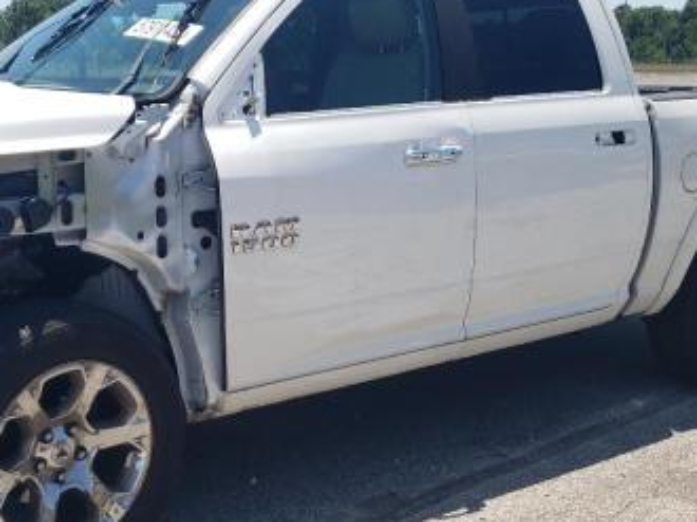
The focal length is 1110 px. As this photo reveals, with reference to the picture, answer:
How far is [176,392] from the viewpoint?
141 inches

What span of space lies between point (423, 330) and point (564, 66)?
1.43 metres

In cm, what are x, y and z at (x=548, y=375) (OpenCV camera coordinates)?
(105, 60, 598)

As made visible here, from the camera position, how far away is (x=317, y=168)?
3840mm

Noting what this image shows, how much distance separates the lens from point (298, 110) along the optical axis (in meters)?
3.91

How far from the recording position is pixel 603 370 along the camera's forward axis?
610 centimetres

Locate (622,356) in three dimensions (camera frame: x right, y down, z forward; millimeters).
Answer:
(1528, 537, 6414)

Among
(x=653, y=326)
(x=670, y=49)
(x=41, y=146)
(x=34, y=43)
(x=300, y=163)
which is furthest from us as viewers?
(x=670, y=49)

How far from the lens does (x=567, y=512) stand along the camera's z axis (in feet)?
13.8

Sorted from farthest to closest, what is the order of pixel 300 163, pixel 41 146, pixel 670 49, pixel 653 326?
pixel 670 49, pixel 653 326, pixel 300 163, pixel 41 146

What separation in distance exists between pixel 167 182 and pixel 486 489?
1.81 meters

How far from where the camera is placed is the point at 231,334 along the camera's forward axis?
371cm

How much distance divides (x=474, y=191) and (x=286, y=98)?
885 millimetres

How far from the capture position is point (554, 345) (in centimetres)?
657

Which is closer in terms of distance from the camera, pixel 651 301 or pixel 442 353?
pixel 442 353

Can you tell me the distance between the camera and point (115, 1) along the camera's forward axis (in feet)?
15.0

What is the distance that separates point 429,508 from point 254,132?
1565 mm

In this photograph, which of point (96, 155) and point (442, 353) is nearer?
point (96, 155)

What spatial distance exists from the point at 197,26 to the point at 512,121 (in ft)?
4.43

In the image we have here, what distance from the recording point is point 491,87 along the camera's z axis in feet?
14.9

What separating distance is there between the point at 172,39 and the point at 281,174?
0.69 m

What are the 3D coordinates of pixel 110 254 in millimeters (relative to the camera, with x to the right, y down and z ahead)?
(-757, -21, 3486)

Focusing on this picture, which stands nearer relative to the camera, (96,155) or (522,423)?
(96,155)
